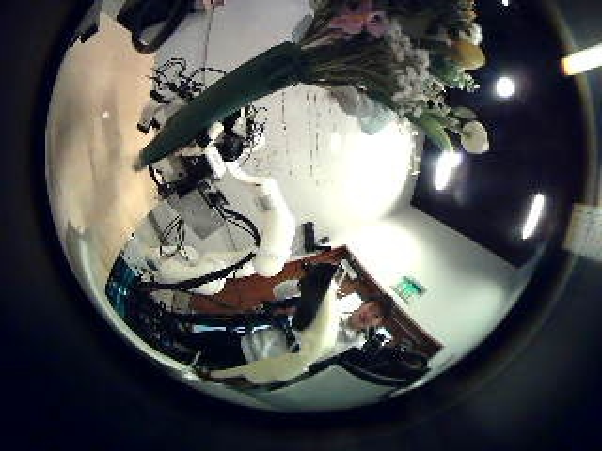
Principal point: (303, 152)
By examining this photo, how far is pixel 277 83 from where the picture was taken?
0.10 metres

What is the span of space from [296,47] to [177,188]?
178 millimetres

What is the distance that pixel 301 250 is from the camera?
1.48m

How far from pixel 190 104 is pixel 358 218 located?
6.642 feet

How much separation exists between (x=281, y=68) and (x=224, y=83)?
4.6cm

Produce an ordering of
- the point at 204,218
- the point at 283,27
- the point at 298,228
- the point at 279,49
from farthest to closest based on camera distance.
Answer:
1. the point at 298,228
2. the point at 283,27
3. the point at 204,218
4. the point at 279,49

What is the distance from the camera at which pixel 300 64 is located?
9.1cm

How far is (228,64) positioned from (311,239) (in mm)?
1821

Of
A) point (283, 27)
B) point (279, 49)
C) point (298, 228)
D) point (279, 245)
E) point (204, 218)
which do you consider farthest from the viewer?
point (298, 228)

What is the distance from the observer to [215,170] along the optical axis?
0.443 feet

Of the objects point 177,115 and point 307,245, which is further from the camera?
point 307,245

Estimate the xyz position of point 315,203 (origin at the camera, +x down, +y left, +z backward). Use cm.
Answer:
(53.2, -12.4, -142.8)

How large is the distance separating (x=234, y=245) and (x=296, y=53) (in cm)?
172.1

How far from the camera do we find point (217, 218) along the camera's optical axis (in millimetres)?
143

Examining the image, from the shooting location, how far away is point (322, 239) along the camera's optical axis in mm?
1506

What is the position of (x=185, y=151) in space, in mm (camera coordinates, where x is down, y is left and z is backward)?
(-1, 117, -115)

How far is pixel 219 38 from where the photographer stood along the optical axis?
2.664 feet

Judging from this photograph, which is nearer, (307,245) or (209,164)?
(209,164)

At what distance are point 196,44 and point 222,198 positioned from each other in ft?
4.30

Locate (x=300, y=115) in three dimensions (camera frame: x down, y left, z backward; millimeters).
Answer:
(-318, 26, -1197)

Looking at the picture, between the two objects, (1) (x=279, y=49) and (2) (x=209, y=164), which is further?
(2) (x=209, y=164)

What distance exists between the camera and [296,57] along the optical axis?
89 millimetres

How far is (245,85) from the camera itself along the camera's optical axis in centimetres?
9.6
